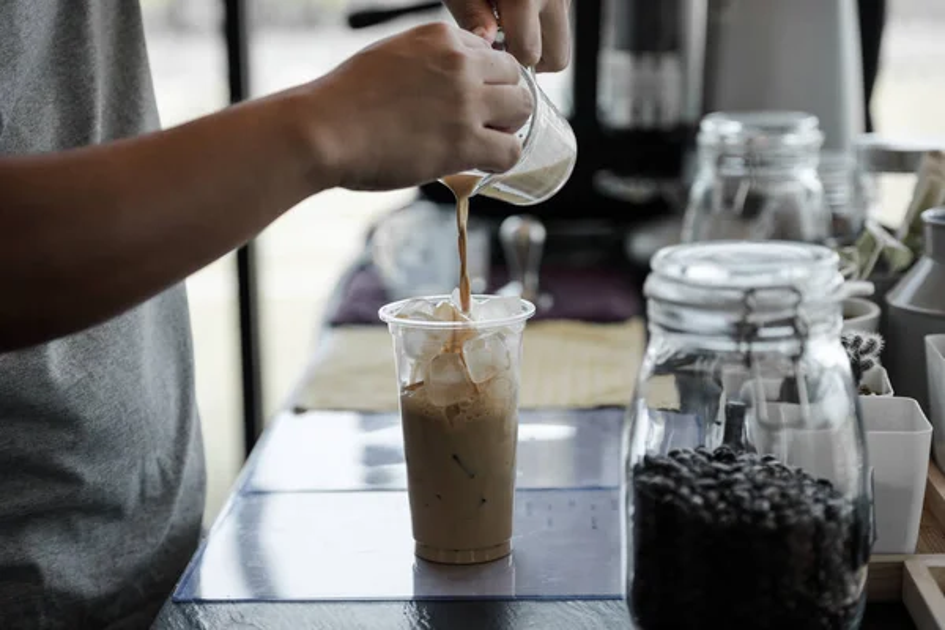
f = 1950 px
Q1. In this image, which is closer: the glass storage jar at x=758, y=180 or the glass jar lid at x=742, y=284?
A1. Closer: the glass jar lid

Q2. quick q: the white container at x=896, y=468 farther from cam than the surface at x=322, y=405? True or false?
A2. False

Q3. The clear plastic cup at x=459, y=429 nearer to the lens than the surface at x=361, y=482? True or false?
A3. True

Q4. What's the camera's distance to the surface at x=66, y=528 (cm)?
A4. 125.0 centimetres, roughly.

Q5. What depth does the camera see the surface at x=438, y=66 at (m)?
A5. Looks like 0.983 metres.

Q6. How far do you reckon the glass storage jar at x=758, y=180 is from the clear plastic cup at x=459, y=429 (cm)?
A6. Around 60.5 centimetres.

